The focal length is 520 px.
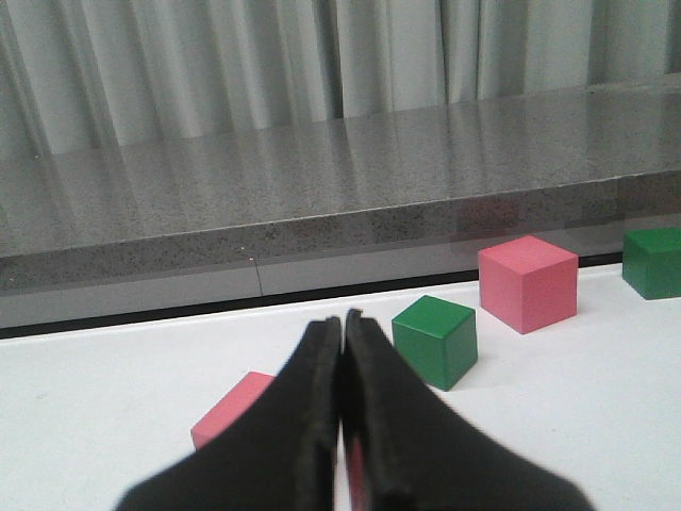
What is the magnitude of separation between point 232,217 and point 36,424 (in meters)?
0.249

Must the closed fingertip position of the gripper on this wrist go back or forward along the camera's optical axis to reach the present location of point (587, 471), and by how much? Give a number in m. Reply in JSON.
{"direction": "forward", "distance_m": 0.206}

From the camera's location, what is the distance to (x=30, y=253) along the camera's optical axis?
533 mm

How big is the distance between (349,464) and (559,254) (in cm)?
38.9

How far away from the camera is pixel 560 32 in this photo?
1.084 meters

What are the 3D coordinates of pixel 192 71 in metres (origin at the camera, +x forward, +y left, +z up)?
(1.057, 0.298, 0.325)

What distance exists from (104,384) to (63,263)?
0.474ft

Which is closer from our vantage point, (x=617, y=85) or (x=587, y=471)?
(x=587, y=471)

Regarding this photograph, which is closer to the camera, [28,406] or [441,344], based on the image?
[441,344]

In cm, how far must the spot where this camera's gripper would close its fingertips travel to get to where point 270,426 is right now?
4.8

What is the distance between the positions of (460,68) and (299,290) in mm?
703

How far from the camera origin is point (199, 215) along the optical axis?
0.575 meters

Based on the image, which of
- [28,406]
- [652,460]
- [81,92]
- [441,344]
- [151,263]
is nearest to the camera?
[652,460]

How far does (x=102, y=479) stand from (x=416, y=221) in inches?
13.42

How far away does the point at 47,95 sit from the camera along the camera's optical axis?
3.474 feet

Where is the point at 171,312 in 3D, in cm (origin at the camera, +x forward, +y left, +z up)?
(57.1, 18.4, -8.5)

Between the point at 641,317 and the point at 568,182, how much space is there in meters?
0.138

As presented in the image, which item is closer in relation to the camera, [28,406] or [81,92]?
[28,406]

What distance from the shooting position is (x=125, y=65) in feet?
3.483

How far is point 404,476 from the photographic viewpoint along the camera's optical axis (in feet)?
0.183

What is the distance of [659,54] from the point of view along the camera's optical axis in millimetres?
1096

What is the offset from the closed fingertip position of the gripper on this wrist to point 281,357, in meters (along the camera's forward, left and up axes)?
(0.358, 0.053, -0.078)

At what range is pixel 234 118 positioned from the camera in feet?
3.698

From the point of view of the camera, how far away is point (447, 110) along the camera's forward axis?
3.328ft

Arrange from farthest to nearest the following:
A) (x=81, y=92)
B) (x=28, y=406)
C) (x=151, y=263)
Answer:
(x=81, y=92), (x=151, y=263), (x=28, y=406)

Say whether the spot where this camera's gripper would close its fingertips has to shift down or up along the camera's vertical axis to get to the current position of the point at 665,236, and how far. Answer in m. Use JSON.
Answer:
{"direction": "up", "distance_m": 0.031}

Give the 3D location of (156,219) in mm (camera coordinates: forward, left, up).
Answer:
(579, 202, 16)
